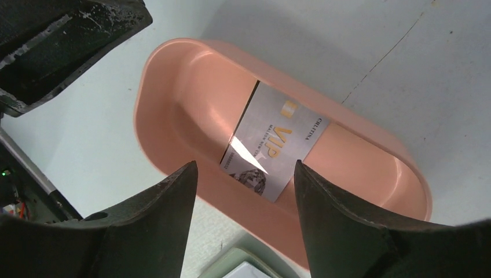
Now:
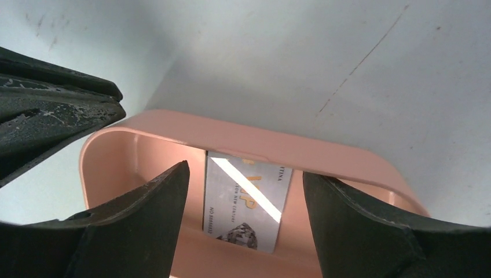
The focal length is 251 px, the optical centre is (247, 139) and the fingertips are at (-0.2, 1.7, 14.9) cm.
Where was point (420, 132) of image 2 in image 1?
[433, 124]
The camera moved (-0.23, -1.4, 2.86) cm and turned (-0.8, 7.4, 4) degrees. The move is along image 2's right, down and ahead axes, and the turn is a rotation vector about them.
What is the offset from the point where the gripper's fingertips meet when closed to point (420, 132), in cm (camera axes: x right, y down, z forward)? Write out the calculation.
Match in image 1: (433, 124)
Lens distortion: small
Without the rotation = (433, 124) rotated by (0.8, -7.4, -4) degrees = (386, 111)
Parallax in x = 386 - 420 = -34 px
Pixels from centre = 386 - 247 = 139 px
Depth = (focal length * move right - pixels from centre * move ahead) / parallax = (251 * (-0.23) - 139 * 2.86) / (-34) = (-57.73 - 397.54) / (-34) = -455.27 / (-34) = 13.4 cm
Right of the camera: about 9.4 cm
Down from the camera: about -0.4 cm
Offset = (right, down, depth) - fingertips = (9.4, -0.4, 13.4) - (-0.2, 1.7, 14.9) = (9.6, -2.1, -1.5) cm
Between the fingers? no
